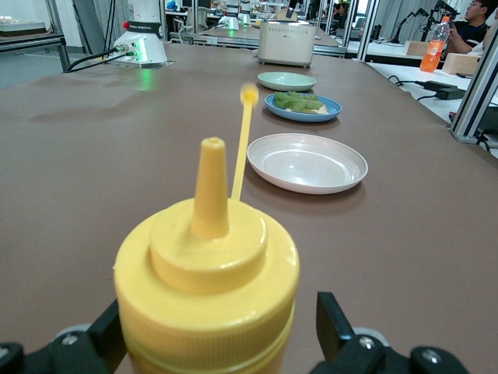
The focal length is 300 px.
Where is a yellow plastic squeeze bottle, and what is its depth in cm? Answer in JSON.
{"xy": [206, 270], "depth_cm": 8.1}
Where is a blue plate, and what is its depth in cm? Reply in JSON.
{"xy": [306, 118], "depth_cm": 70.4}
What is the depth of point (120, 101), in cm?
76.4
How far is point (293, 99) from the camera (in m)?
0.758
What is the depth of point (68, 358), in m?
0.097
